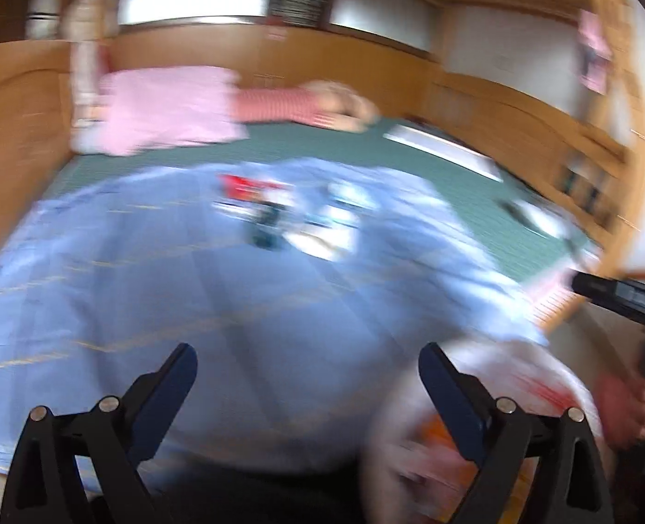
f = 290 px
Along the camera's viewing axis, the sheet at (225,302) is 13.8 inches out.
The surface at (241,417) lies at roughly 9.7 inches from the camera.
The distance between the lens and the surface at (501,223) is 27.8 inches.
